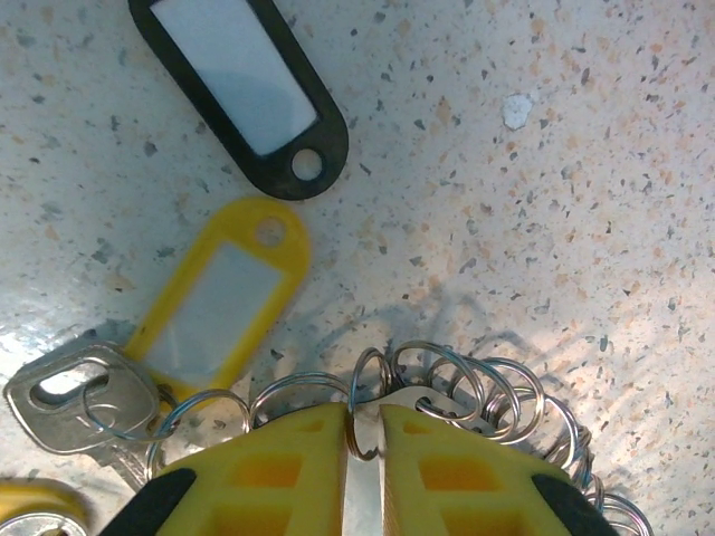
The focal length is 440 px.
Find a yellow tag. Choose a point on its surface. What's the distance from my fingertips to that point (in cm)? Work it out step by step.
Where the fingertips would meet: pixel (363, 427), depth ≈ 9.3 cm
Yellow tag: pixel (244, 268), depth ≈ 8.7 cm
Forward = object depth − fingertip depth = 8.7 − 9.3 = -0.6 cm
Right of the fingertips ≈ -2.4 cm
Down from the fingertips ≈ -3.4 cm
Total distance = √(forward² + right² + down²) = √((-0.6)² + (-2.4)² + (-3.4)²) = 4.2 cm
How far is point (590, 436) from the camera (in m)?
0.133
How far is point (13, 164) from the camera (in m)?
0.072
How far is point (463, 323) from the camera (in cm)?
10.8
